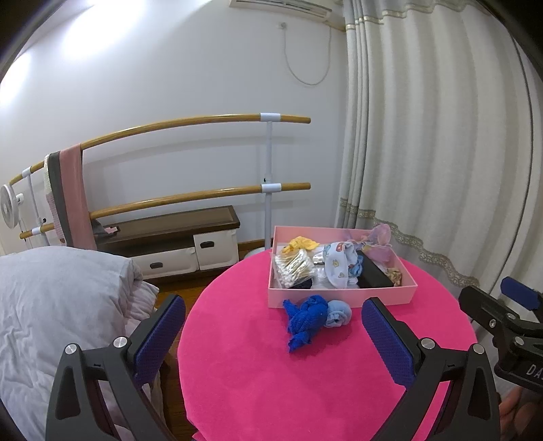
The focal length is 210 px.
From the viewpoint, the pink box at (339, 297) is farther than the surface at (223, 364) by approximately 8.8 centimetres.
From the viewpoint of this photo, the surface at (391, 123) is 107.9 centimetres away.
For the surface at (156, 255) versus the surface at (442, 219), the deeper object is the surface at (156, 255).
From where the picture was taken, the surface at (168, 224) is about 137.1 centimetres away.
The distance from the camera to the surface at (144, 143) is 122.6 centimetres.
Relative to the camera, the surface at (363, 106) sits at a depth of 122.7 centimetres.
A straight line from the surface at (168, 224) to the surface at (363, 106) would be 162.5 centimetres long.
